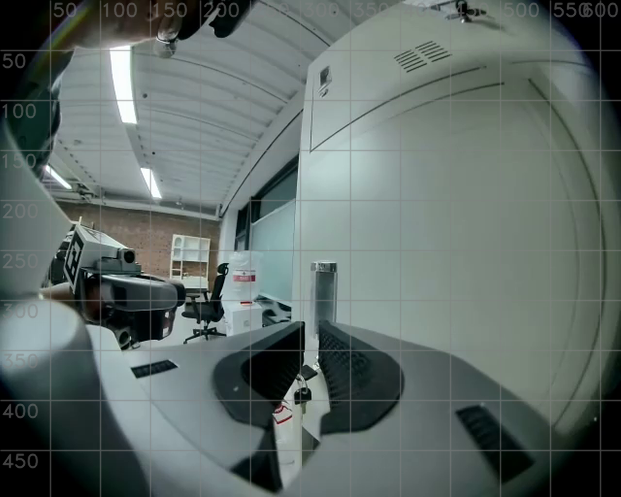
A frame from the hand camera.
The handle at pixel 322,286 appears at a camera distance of 6.6 in.
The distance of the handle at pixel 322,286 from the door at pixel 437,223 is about 5.1 in.
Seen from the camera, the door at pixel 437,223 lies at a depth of 3.4 in.
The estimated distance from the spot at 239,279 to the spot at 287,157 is 62.7 in.
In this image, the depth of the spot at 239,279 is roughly 46.7 in.
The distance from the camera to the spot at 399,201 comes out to 4.3 in.
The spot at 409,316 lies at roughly 3.7 in from the camera.
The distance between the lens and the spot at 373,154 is 5.1 in.
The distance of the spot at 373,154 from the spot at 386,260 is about 4.2 in.
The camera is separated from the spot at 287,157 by 68.0 in.
